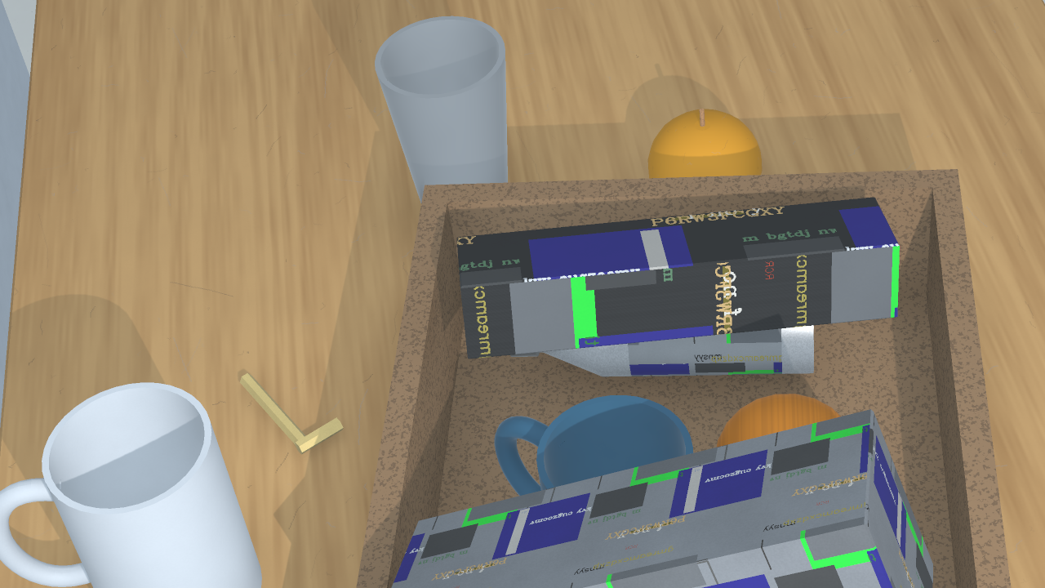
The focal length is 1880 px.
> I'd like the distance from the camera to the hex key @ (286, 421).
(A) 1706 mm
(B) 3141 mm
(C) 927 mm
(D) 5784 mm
C
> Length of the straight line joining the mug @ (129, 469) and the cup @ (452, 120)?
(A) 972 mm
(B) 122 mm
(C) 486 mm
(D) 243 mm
D
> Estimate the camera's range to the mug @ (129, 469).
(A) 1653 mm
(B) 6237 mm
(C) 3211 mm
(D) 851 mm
D
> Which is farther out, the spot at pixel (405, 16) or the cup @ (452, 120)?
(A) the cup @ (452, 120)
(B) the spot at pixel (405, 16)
B
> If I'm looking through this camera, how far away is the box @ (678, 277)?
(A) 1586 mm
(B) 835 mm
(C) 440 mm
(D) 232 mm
B
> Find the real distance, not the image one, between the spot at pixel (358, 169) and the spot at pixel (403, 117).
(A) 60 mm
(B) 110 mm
B
